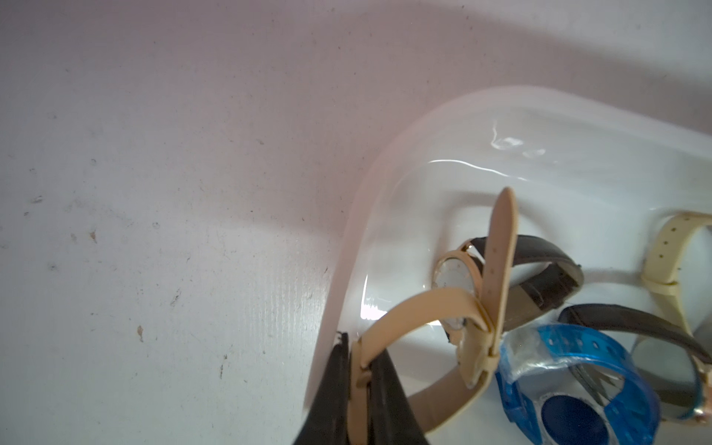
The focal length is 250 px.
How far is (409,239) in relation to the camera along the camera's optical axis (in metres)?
0.143

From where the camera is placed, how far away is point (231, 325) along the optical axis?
6.21 inches

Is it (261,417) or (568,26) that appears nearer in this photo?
(568,26)

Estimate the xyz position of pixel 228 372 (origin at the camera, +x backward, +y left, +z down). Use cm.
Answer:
(-16.5, 8.5, 9.6)

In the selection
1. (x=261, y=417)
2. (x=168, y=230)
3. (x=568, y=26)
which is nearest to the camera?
(x=568, y=26)

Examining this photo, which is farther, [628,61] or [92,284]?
[92,284]

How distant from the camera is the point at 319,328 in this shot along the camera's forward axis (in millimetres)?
157

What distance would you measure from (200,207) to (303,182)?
6.1 centimetres

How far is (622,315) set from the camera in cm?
12.9

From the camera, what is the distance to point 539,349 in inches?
5.07

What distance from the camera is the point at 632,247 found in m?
0.138

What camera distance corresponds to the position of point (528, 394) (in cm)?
15.7

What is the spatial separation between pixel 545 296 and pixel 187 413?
0.783 feet

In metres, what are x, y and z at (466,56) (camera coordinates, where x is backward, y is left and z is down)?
(-0.123, -0.054, -0.075)

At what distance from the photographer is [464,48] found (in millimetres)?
122

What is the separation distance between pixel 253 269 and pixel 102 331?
0.363 ft

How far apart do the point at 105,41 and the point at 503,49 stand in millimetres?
201

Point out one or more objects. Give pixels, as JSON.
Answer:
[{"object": "watch", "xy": [435, 307]}, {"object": "storage box", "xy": [346, 239]}]
